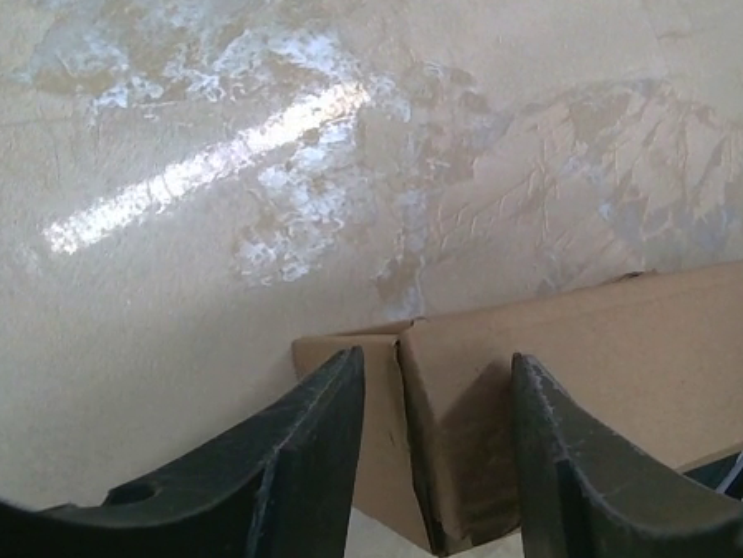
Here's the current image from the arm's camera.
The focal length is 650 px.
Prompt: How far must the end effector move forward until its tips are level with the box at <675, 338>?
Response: 2.2 centimetres.

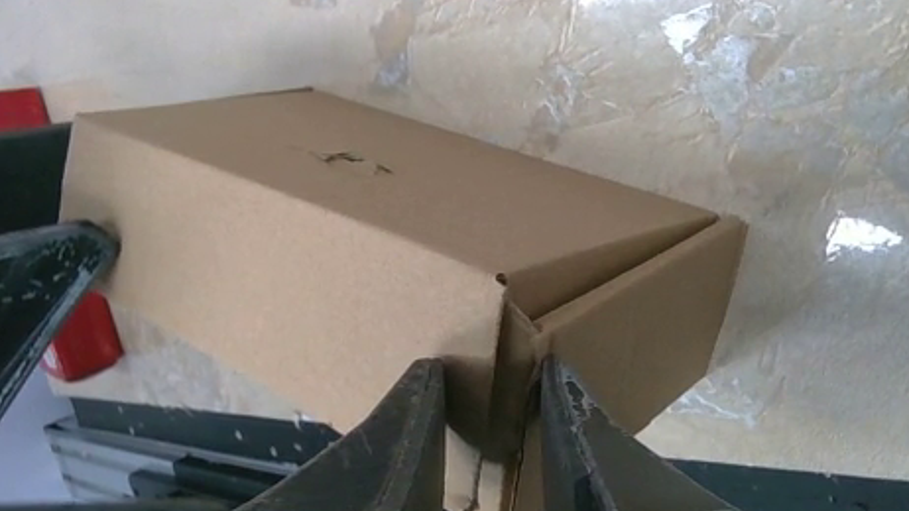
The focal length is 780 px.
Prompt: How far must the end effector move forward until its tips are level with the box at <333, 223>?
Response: 3.2 centimetres.

